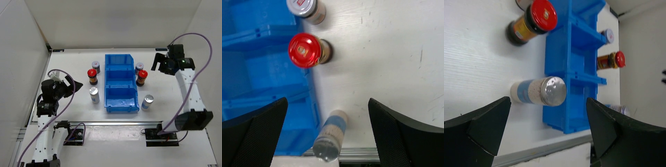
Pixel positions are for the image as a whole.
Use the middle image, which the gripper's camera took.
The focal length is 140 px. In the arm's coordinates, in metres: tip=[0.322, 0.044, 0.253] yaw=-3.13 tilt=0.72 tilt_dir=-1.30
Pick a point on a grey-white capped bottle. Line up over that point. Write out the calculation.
Grey-white capped bottle: pixel (305, 9)
Going straight down, the gripper lands at: (349, 75)
Gap right in the image ~ -0.085 m
Gap up in the image ~ 0.144 m
Image right, in the arm's axes = (cos(yaw), sin(yaw)) = (cos(-3.13), sin(-3.13)) = (-1.000, -0.012)
Image up, in the arm's axes = (-sin(yaw), cos(yaw)) = (0.012, -1.000)
Move = gap right * image right + gap up * image up = -0.085 * (-1.000, -0.012) + 0.144 * (0.012, -1.000) = (0.087, -0.143) m
Target = tip + move = (0.322, 0.044) + (0.087, -0.143) = (0.409, -0.099) m
Distance to move = sqrt(0.087**2 + (-0.143)**2) = 0.167 m
Already lined up (within 0.02 m)? 0.167 >= 0.02, so no
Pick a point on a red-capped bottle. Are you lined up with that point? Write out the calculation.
Red-capped bottle: pixel (305, 50)
Going straight down, the gripper lands at: (349, 75)
Gap right in the image ~ -0.070 m
Gap up in the image ~ 0.060 m
Image right, in the arm's axes = (cos(yaw), sin(yaw)) = (cos(-3.13), sin(-3.13)) = (-1.000, -0.012)
Image up, in the arm's axes = (-sin(yaw), cos(yaw)) = (0.012, -1.000)
Move = gap right * image right + gap up * image up = -0.070 * (-1.000, -0.012) + 0.060 * (0.012, -1.000) = (0.071, -0.059) m
Target = tip + move = (0.322, 0.044) + (0.071, -0.059) = (0.393, -0.015) m
Distance to move = sqrt(0.071**2 + (-0.059)**2) = 0.092 m
Lined up (within 0.02 m)? 0.092 >= 0.02, so no
